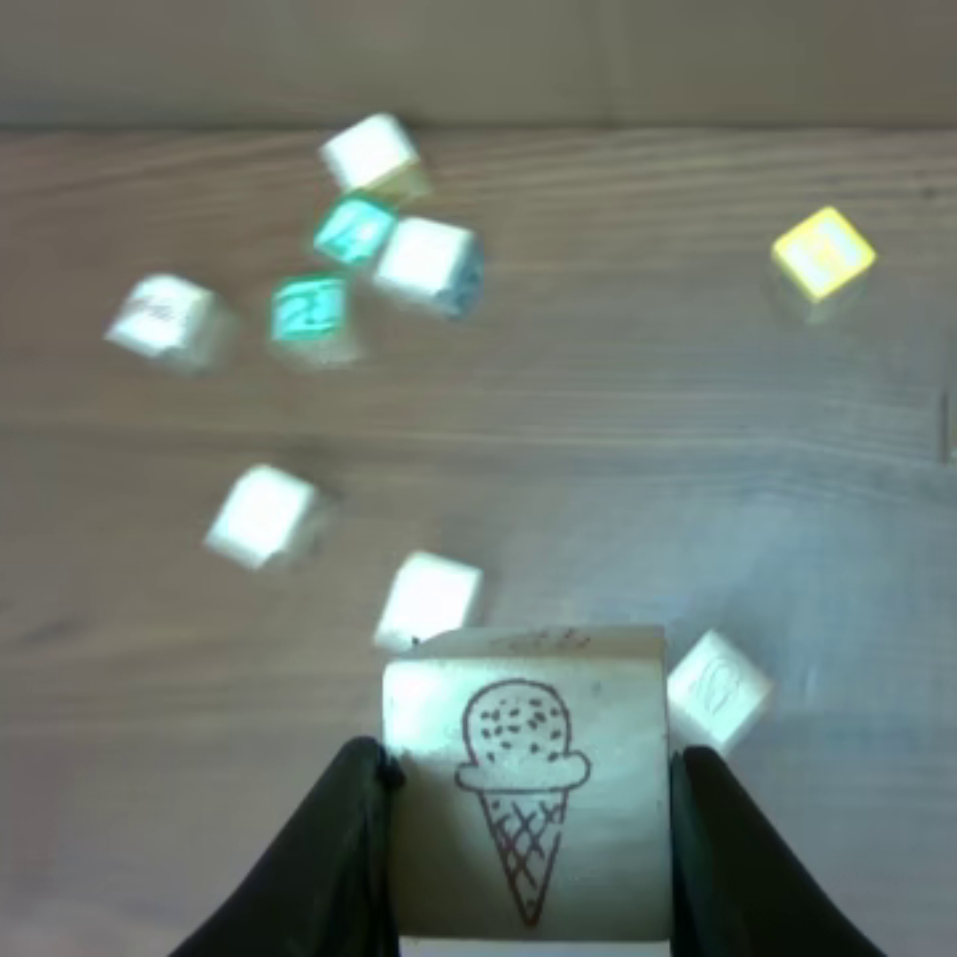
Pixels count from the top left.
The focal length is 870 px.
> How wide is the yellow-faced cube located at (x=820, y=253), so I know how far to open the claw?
About 3.4 cm across.
